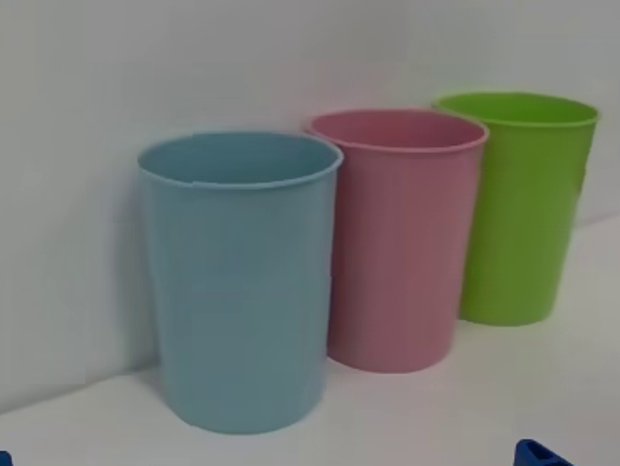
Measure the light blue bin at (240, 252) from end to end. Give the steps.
Real span ~ 26.7 cm
Edge pixels: (240, 133), (240, 433)
Apparent span = 433 - 133 = 300 px
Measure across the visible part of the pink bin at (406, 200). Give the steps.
Real span ~ 26.7 cm
Edge pixels: (397, 109), (397, 371)
Apparent span = 371 - 109 = 262 px
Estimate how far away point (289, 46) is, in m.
0.61
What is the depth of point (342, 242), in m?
0.59
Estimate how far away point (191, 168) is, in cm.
59.1
